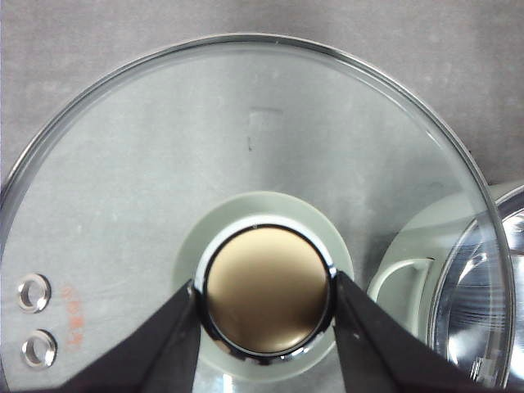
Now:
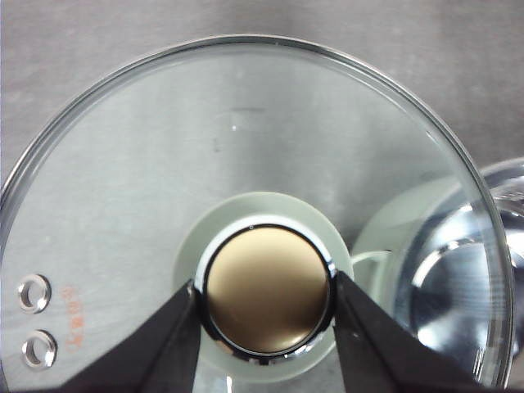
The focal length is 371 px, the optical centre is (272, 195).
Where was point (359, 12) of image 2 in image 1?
[397, 18]
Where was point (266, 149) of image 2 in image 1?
[298, 151]
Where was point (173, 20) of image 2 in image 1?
[211, 18]
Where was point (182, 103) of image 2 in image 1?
[216, 101]
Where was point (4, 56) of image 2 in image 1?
[40, 46]
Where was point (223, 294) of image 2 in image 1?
moved
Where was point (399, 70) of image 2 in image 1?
[435, 77]
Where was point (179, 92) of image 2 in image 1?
[214, 90]
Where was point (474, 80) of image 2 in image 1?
[509, 91]
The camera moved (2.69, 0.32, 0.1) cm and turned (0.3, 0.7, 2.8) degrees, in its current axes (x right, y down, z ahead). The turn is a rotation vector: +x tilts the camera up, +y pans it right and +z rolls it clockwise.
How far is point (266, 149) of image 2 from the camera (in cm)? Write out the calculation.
Same point in image 1: (298, 151)
Lens distortion: small
With the camera's turn undone = (298, 151) rotated by (-0.3, -0.7, -2.8) degrees = (291, 152)
Parallax in x = 291 - 266 = 25 px
Pixels from centre = 291 - 272 = 19 px
Depth = (focal length × move right - pixels from centre × move ahead) / parallax = (371 × 2.69 - 19 × 0.1) / 25 = (997.99 - 1.9) / 25 = 996.09 / 25 = 39.8 cm
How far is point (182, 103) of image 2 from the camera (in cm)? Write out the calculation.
Same point in image 1: (216, 101)
Lens distortion: small
With the camera's turn undone = (216, 101) rotated by (-0.3, -0.7, -2.8) degrees = (207, 106)
Parallax in x = 207 - 182 = 25 px
Pixels from centre = 207 - 272 = -65 px
Depth = (focal length × move right - pixels from centre × move ahead) / parallax = (371 × 2.69 - (-65) × 0.1) / 25 = (997.99 - (-6.5)) / 25 = 1004.49 / 25 = 40.2 cm
